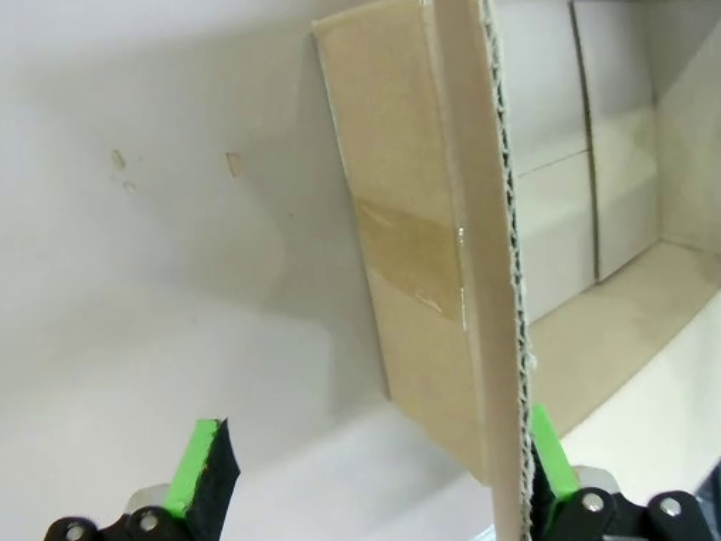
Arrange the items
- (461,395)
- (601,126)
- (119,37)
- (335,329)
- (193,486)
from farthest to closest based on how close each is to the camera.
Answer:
(601,126)
(335,329)
(461,395)
(119,37)
(193,486)

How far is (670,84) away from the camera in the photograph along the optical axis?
0.40 m

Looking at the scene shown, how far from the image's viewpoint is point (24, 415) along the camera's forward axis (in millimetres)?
225

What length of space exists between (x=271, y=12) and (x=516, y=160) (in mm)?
196

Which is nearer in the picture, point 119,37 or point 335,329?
point 119,37

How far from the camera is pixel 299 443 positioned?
0.32m

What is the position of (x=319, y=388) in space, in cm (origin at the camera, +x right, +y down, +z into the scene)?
(-2.5, 7.4, 31.4)

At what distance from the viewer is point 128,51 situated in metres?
0.21

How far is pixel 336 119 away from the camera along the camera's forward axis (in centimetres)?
26.7

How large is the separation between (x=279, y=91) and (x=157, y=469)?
0.23m

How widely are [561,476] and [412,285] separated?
0.16m

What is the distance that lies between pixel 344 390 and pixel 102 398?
15.0cm

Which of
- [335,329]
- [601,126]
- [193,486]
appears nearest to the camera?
[193,486]

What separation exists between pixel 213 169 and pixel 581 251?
309 mm

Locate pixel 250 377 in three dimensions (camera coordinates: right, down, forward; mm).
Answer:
(-63, 62, 287)

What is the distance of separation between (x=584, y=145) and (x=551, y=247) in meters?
0.09

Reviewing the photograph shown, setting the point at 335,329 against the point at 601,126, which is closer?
the point at 335,329

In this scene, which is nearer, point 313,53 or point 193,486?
point 193,486

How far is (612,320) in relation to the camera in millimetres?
376

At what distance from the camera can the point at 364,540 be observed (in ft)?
1.23

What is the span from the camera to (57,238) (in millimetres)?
215

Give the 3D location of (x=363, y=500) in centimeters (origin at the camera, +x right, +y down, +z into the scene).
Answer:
(0.4, 17.3, 36.2)

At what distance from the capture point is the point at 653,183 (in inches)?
17.62
